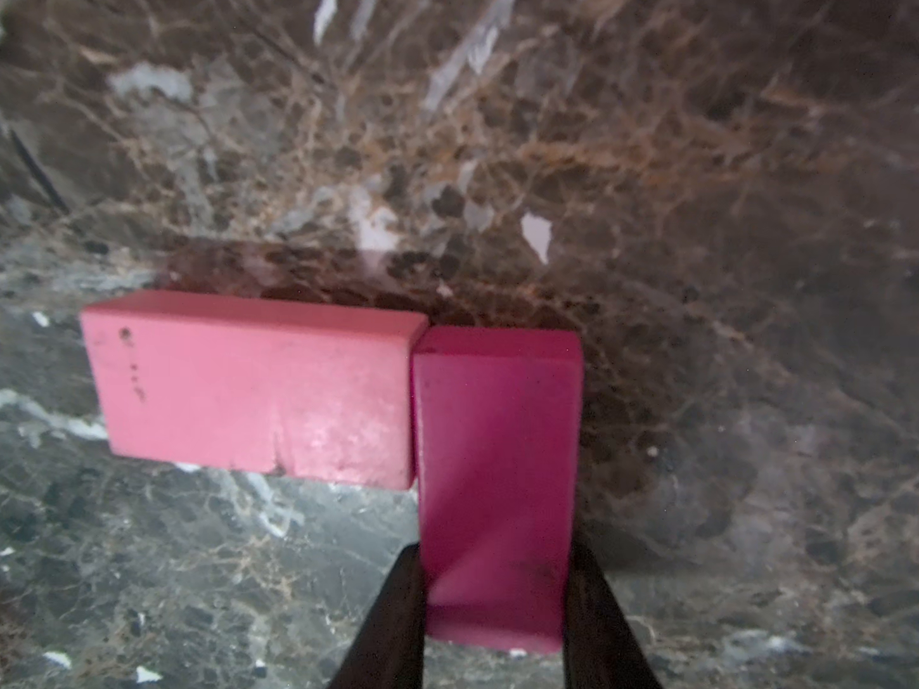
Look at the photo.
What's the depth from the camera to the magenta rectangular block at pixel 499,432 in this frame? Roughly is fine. 7 centimeters
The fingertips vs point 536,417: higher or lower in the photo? lower
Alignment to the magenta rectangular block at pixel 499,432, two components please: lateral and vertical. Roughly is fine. right 0 centimeters; up 4 centimeters
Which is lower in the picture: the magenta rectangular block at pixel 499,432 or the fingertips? the fingertips
